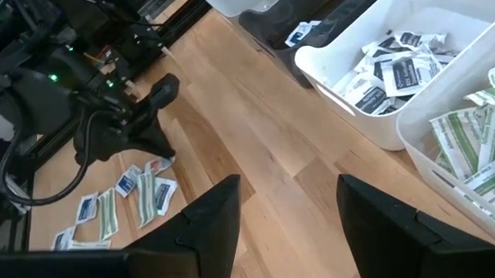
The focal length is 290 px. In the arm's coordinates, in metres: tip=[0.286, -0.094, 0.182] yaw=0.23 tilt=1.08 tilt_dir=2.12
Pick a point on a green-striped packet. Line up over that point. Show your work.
Green-striped packet: at (456, 130)
Spot straight below the gripper: (392, 274)
Gap right in the image ≈ 0.082 m
Gap up in the image ≈ 0.095 m
Image right, in the arm's axes = (cos(yaw), sin(yaw)) = (cos(0.23), sin(0.23)) = (0.974, 0.228)
Image up, in the arm's axes = (-sin(yaw), cos(yaw)) = (-0.228, 0.974)
Move = gap right × image right + gap up × image up = 0.082 × (0.974, 0.228) + 0.095 × (-0.228, 0.974) = (0.058, 0.111) m
Goal = tip + move = (0.286, -0.094) + (0.058, 0.111) = (0.344, 0.017) m
Distance to move = √(0.058² + 0.111²) = 0.125 m
Lined up before moving (within 0.02 m)? 0.125 ≥ 0.02, so no
